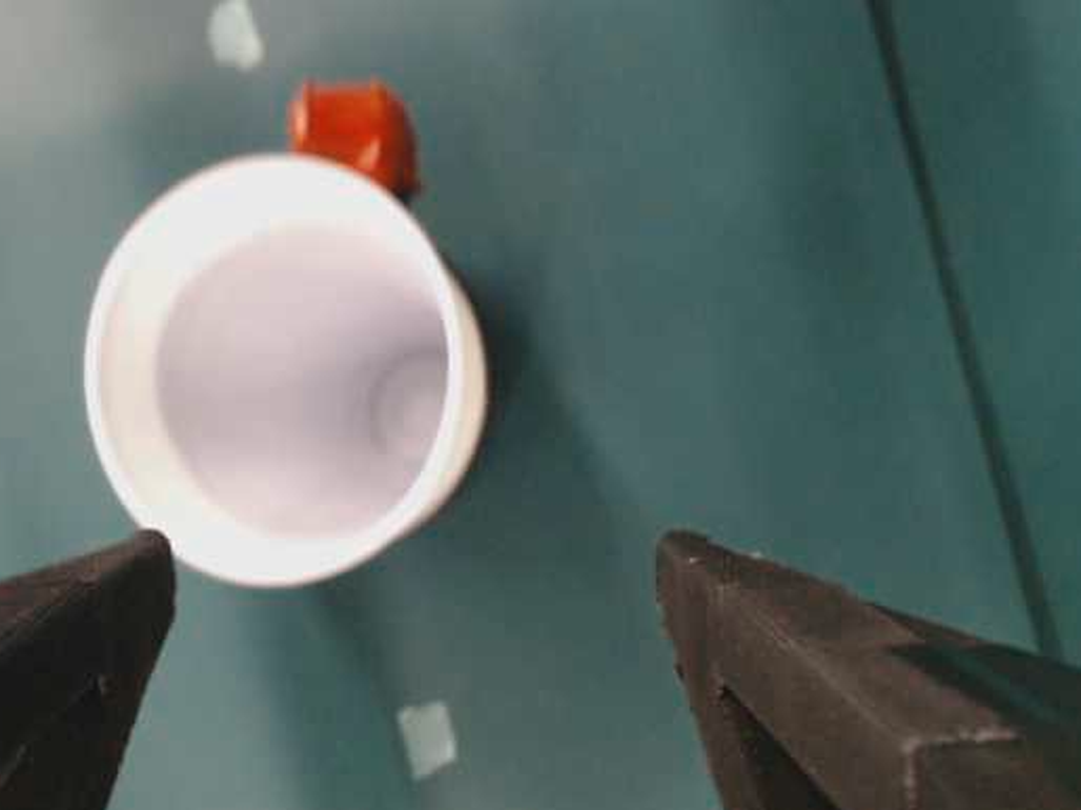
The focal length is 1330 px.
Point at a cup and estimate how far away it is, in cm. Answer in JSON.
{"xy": [284, 379], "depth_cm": 29.6}
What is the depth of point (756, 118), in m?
0.32
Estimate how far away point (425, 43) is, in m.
0.33
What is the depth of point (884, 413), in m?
0.32
